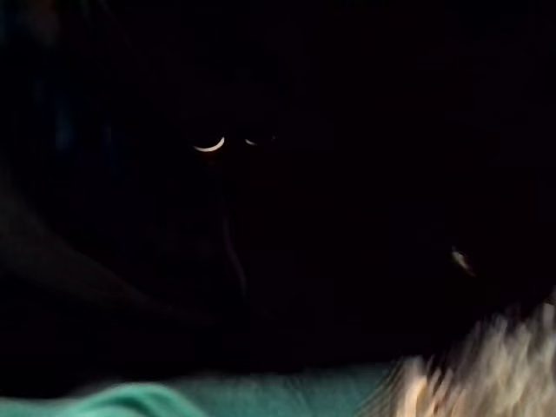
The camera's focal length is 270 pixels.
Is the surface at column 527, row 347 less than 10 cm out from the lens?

Yes.

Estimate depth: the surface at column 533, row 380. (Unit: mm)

Its depth is about 92 mm.

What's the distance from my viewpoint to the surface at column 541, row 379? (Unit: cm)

It's about 9.2 cm away.

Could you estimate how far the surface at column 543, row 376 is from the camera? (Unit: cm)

Close to 9.2 cm.

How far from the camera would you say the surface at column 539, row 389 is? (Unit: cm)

That's 9.0 cm.

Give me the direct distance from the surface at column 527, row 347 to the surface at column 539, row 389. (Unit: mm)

They're about 54 mm apart.

